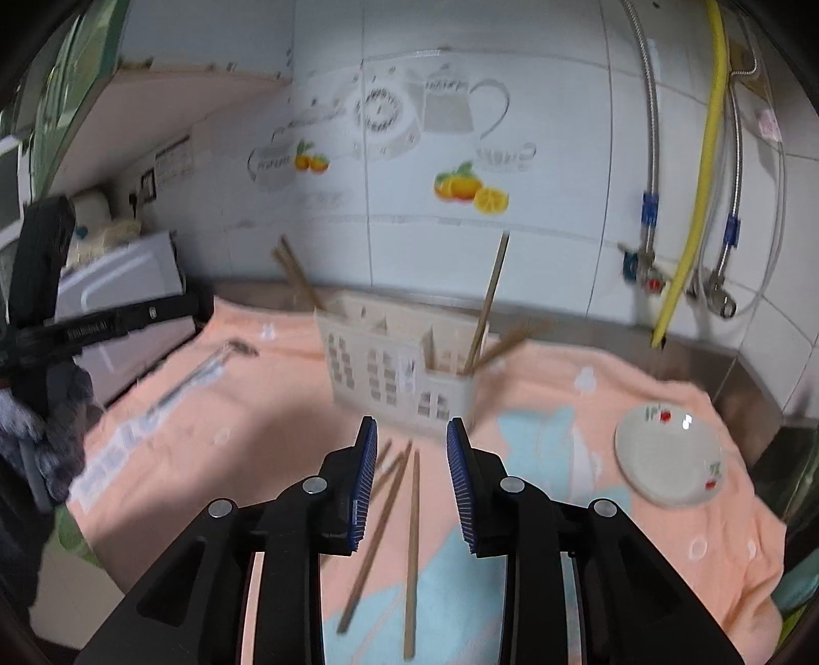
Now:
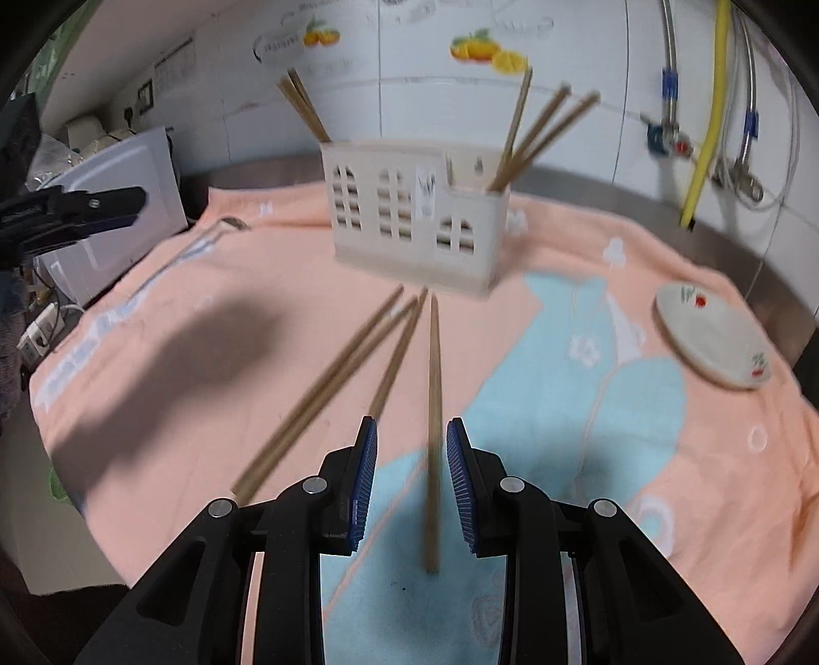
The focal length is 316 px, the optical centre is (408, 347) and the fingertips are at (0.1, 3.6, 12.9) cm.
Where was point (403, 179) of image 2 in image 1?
[388, 359]
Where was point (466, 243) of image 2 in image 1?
[442, 412]
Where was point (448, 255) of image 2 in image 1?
[427, 420]
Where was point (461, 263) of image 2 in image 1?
[439, 426]
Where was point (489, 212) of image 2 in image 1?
[461, 391]
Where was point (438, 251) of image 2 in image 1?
[420, 417]
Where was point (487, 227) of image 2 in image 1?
[460, 401]
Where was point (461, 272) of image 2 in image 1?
[439, 432]
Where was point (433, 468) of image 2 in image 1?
[410, 595]
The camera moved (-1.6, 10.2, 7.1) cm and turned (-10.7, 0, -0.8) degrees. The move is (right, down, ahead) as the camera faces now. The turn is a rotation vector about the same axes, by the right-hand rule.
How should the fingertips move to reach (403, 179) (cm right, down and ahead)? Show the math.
Match in image 1: (388, 359)
Lens distortion: too large to triangulate
Depth: about 25.4 cm
Right of the camera: about -0.5 cm
Down from the camera: about -15.1 cm
Offset = (right, down, depth) - fingertips = (-0.5, -15.1, 25.4) - (0.1, 3.6, 12.9) = (-0.6, -18.7, 12.5) cm
Would closing now pinch that exact spot? no
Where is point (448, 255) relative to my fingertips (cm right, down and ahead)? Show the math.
Match in image 1: (427, 420)
Lens distortion: small
Without the rotation = (427, 420) rotated by (10.7, 0, 0.8) degrees = (426, 360)
Disparity in y = 360 - 255 = 105 px
Pixels from centre = 360 - 347 = 13 px
Depth = (focal length * move down - pixels from centre * move ahead) / disparity = (316 * 10.2 - 13 * 7.1) / 105 = (3223.2 - 92.3) / 105 = 3130.9 / 105 = 29.8 cm
Right of the camera: about 3.9 cm
Down from the camera: about -9.1 cm
Offset = (right, down, depth) - fingertips = (3.9, -9.1, 29.8) - (0.1, 3.6, 12.9) = (3.8, -12.7, 16.9) cm
Would closing now pinch that exact spot? no
